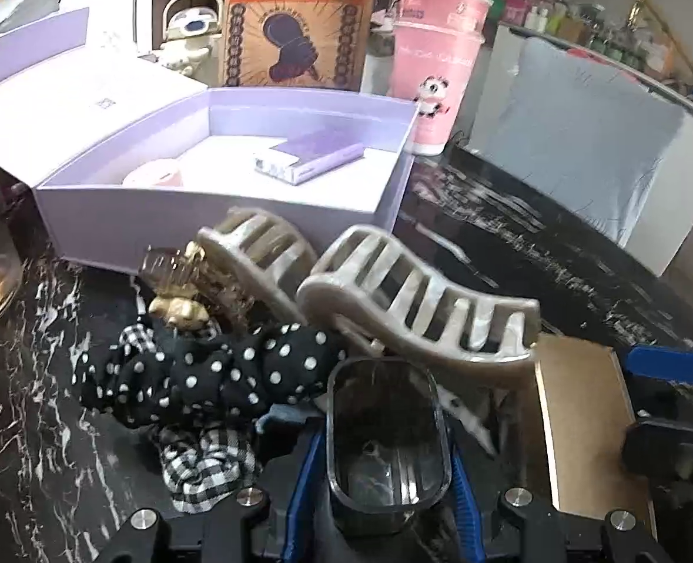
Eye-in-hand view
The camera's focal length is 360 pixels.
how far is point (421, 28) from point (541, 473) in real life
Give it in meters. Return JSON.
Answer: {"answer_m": 0.334}
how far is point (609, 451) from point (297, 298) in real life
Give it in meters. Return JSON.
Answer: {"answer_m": 0.112}
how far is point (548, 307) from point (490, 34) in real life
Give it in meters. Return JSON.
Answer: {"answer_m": 2.689}
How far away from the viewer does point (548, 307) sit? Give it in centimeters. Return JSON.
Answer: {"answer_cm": 19.1}
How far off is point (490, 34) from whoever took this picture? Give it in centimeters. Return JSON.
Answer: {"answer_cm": 198.7}
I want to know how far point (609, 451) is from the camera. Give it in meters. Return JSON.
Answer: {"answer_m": 0.083}
